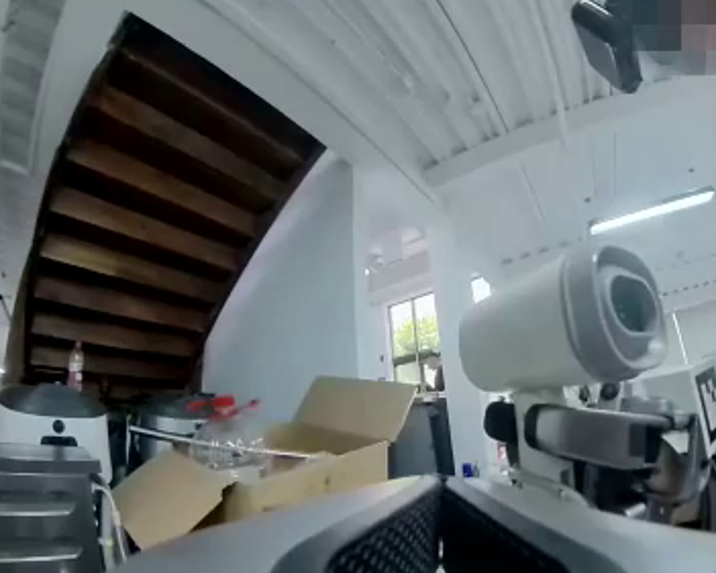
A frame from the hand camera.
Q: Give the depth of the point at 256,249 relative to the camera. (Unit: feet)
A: 7
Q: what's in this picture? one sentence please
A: a tilted, wide-angle view of a white-walled room with the underside of dark wooden stairs, an open cardboard box, a white cylindrical device on a mount and a window in the background.
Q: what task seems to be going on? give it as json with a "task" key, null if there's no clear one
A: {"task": null}
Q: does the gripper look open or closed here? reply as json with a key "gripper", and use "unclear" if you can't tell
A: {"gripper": "unclear"}
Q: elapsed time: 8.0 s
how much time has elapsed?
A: 8.0 s have elapsed.
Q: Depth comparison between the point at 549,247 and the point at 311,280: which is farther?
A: point at 549,247
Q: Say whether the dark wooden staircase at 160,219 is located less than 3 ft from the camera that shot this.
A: No
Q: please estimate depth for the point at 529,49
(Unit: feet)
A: 4
